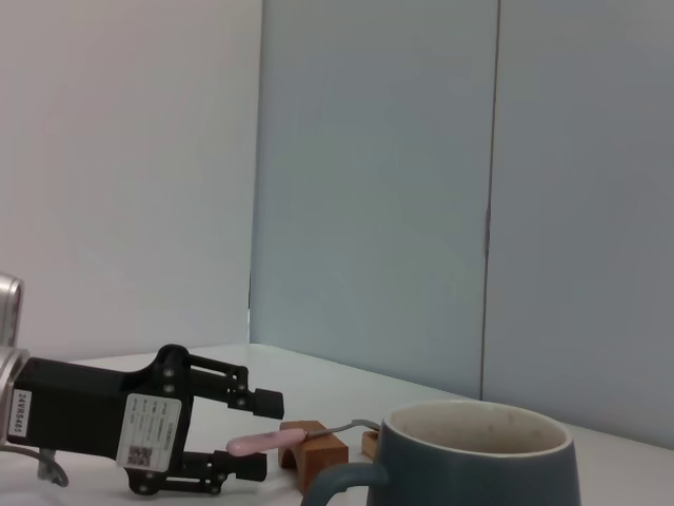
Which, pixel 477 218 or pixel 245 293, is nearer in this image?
pixel 477 218

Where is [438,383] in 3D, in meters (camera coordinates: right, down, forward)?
(0.106, 0.145, 0.718)

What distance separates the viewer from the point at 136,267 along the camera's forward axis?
2.676 ft

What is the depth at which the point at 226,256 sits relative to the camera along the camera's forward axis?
0.914 metres

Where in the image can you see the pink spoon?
(258,443)

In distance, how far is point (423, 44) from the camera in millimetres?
733

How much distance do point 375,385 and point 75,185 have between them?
0.420m

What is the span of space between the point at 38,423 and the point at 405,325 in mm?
474

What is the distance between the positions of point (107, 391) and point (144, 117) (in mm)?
542

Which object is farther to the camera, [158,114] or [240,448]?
[158,114]

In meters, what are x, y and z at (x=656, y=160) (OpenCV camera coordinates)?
(0.269, -0.081, 0.556)

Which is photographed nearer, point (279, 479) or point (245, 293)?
point (279, 479)

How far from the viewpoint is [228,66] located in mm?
895

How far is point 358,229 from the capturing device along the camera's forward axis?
804mm

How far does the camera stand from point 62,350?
2.485ft

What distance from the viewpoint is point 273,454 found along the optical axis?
47.0 centimetres

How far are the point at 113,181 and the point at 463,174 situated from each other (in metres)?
0.423

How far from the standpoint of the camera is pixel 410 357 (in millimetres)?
746

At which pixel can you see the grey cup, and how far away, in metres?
(479, 458), 0.226 metres
